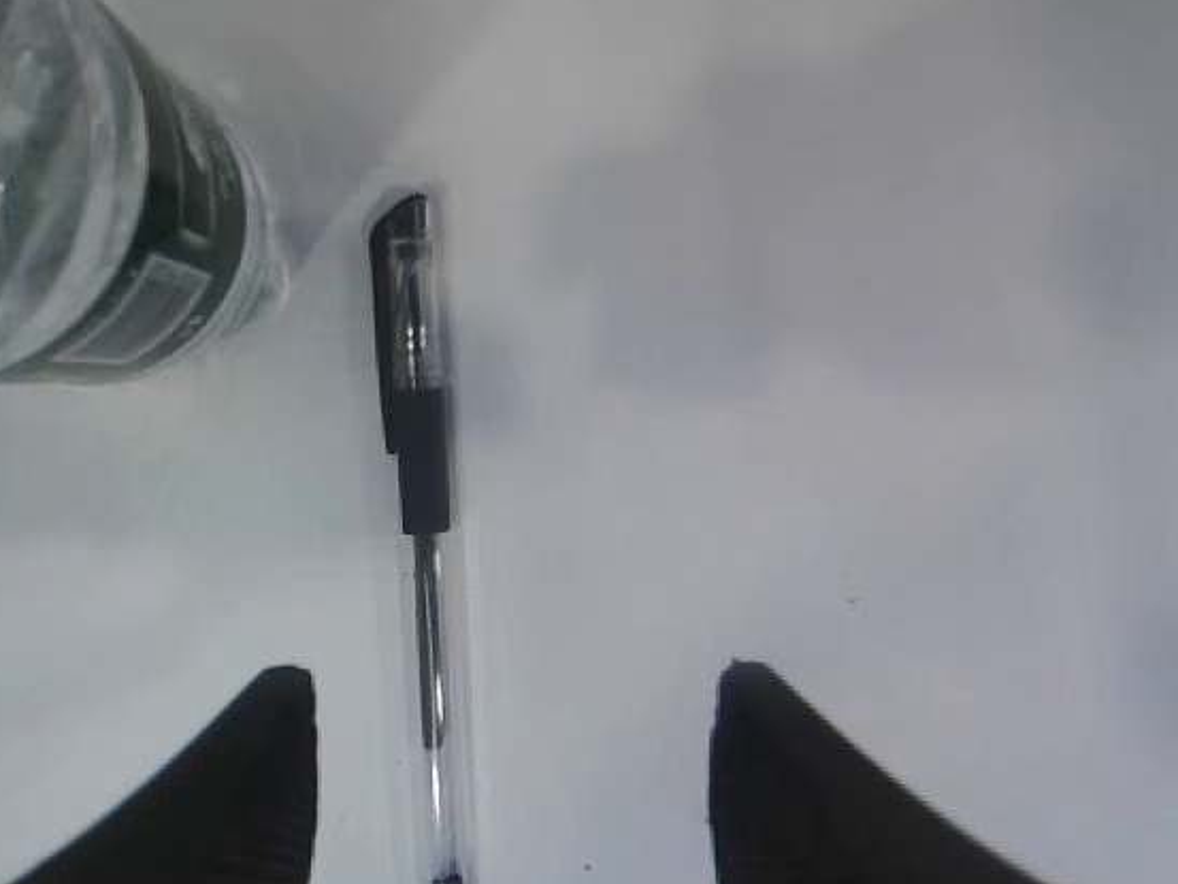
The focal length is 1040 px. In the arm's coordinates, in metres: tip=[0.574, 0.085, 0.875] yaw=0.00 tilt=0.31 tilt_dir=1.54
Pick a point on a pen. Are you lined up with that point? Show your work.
Pen: at (407, 333)
Spot straight below the gripper: (503, 584)
Offset right in the image: about -0.020 m
Offset up in the image: about 0.053 m
Image right, in the arm's axes = (cos(yaw), sin(yaw)) = (cos(0.00), sin(0.00)) = (1.000, 0.000)
Image up, in the arm's axes = (-sin(yaw), cos(yaw)) = (0.000, 1.000)
Move = offset right * image right + offset up * image up = -0.020 * (1.000, 0.000) + 0.053 * (0.000, 1.000) = (-0.020, 0.053) m
Target = tip + move = (0.574, 0.085) + (-0.020, 0.053) = (0.554, 0.138) m
Distance to move = sqrt((-0.020)^2 + 0.053^2) = 0.057 m
Lined up (within 0.02 m)? 0.057 >= 0.02, so no
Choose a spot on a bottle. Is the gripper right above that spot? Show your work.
Bottle: at (39, 211)
Spot straight below the gripper: (503, 584)
Offset right in the image: about -0.052 m
Offset up in the image: about 0.059 m
Image right, in the arm's axes = (cos(yaw), sin(yaw)) = (cos(0.00), sin(0.00)) = (1.000, 0.000)
Image up, in the arm's axes = (-sin(yaw), cos(yaw)) = (0.000, 1.000)
Move = offset right * image right + offset up * image up = -0.052 * (1.000, 0.000) + 0.059 * (0.000, 1.000) = (-0.052, 0.059) m
Target = tip + move = (0.574, 0.085) + (-0.052, 0.059) = (0.522, 0.144) m
Distance to move = sqrt((-0.052)^2 + 0.059^2) = 0.079 m
Lined up (within 0.02 m)? 0.079 >= 0.02, so no
